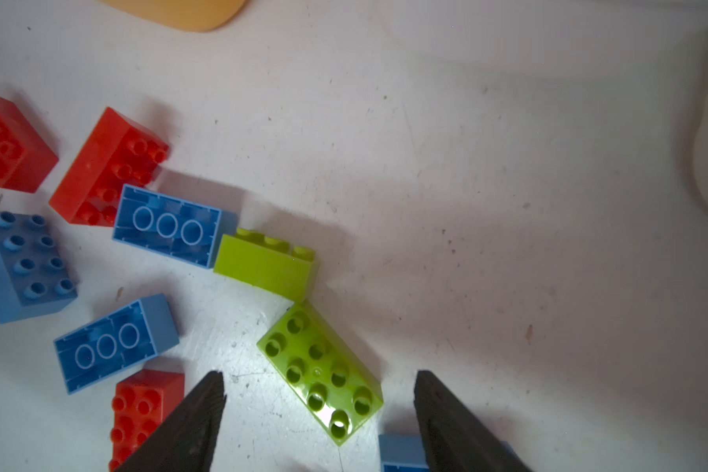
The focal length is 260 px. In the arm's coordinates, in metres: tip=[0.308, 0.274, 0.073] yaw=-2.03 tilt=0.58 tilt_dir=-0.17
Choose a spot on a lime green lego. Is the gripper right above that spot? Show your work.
Lime green lego: pixel (334, 384)
Spot straight below the gripper: (328, 345)
Error right in the picture ≈ 0.003 m
Error up in the picture ≈ -0.017 m
Picture right, in the arm's axes = (cos(yaw), sin(yaw)) = (cos(-2.03), sin(-2.03)) = (-0.443, -0.896)
Picture up, in the arm's axes = (-sin(yaw), cos(yaw)) = (0.896, -0.443)
Move = error right * picture right + error up * picture up = 0.003 * (-0.443, -0.896) + (-0.017) * (0.896, -0.443) = (-0.017, 0.005) m
Goal = tip + move = (0.308, 0.274) + (-0.017, 0.005) = (0.291, 0.279) m
Length of the move = sqrt((-0.017)^2 + 0.005^2) = 0.018 m
Lined up (within 0.02 m)? 0.018 < 0.02, so yes
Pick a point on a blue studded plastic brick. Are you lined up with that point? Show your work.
Blue studded plastic brick: pixel (177, 228)
Spot straight below the gripper: (328, 345)
Error right in the picture ≈ -0.084 m
Error up in the picture ≈ 0.058 m
Picture right, in the arm's axes = (cos(yaw), sin(yaw)) = (cos(-2.03), sin(-2.03)) = (-0.443, -0.896)
Picture up, in the arm's axes = (-sin(yaw), cos(yaw)) = (0.896, -0.443)
Move = error right * picture right + error up * picture up = -0.084 * (-0.443, -0.896) + 0.058 * (0.896, -0.443) = (0.089, 0.050) m
Goal = tip + move = (0.308, 0.274) + (0.089, 0.050) = (0.397, 0.324) m
Length of the move = sqrt(0.089^2 + 0.050^2) = 0.102 m
Lined up (within 0.02 m)? 0.102 >= 0.02, so no
